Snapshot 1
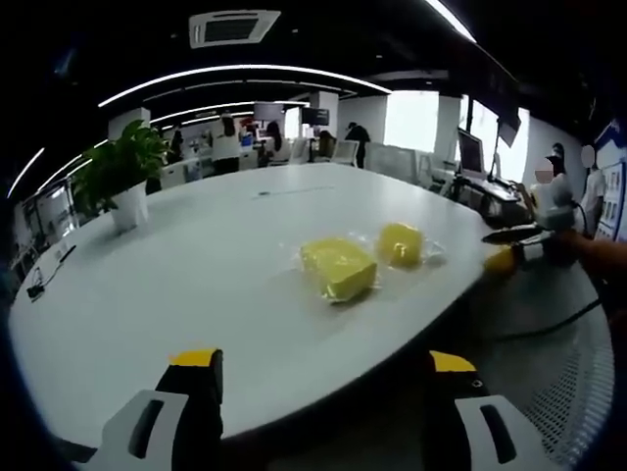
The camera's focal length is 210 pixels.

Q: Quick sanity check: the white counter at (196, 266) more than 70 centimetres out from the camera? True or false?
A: false
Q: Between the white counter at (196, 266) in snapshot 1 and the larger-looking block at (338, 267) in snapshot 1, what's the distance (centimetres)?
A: 23.7 centimetres
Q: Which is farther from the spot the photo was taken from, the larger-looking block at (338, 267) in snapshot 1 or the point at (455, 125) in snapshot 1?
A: the point at (455, 125) in snapshot 1
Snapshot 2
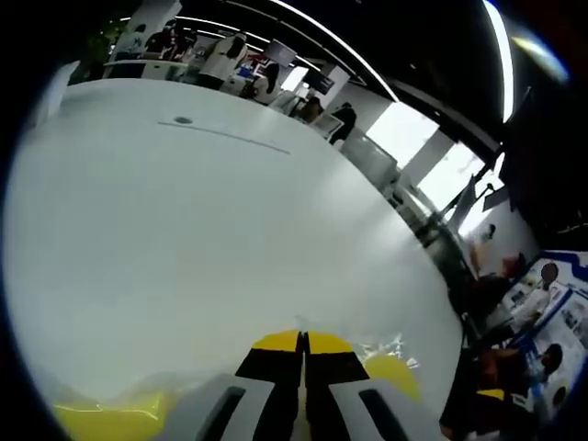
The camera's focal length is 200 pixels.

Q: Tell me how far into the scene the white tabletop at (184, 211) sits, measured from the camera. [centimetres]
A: 15.0 centimetres
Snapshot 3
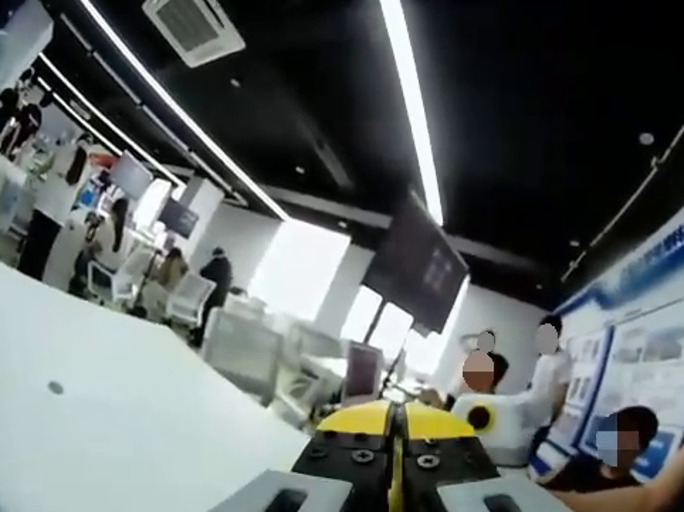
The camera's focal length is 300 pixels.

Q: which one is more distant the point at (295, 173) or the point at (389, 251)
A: the point at (295, 173)
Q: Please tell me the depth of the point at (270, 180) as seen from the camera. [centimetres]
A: 482.0 centimetres
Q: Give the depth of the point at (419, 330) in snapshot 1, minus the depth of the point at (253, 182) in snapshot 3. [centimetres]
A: -451.4 centimetres
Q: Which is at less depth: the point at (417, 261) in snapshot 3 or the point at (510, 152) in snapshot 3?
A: the point at (417, 261) in snapshot 3
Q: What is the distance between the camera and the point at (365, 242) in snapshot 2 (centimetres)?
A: 31.3 centimetres
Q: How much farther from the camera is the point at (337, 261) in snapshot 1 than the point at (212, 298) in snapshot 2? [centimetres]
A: 13.9 centimetres
